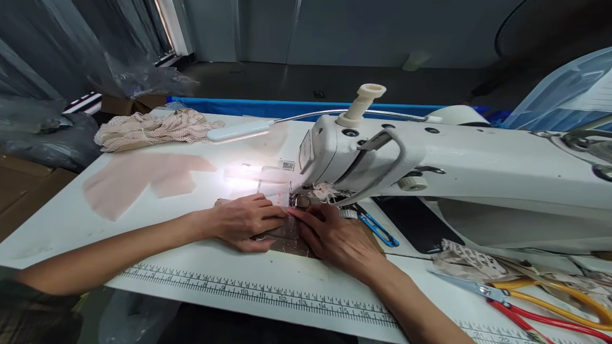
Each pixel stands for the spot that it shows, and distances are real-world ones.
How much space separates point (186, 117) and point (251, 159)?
20.2 centimetres

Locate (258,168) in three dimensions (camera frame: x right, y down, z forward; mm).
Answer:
(-103, -11, 362)

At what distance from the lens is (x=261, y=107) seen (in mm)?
561

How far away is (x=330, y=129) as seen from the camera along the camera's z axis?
155mm

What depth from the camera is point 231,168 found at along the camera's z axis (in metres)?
0.340

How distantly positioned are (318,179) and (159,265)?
280 mm

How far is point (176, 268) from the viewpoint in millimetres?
202

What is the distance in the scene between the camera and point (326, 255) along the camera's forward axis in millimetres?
261

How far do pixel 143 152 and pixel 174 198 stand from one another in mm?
188

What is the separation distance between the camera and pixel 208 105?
0.522m

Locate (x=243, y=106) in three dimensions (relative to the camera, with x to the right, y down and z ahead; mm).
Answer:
(-213, -312, 552)

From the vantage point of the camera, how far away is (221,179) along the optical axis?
316mm

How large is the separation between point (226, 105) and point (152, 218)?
1.756 feet

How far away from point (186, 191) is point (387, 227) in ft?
1.208

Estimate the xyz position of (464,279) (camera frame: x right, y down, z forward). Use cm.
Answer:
(20.6, 19.9, 33.4)

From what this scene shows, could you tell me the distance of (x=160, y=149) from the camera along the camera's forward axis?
12.50 inches

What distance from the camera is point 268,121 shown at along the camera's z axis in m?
0.210

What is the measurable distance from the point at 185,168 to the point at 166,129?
0.416 ft
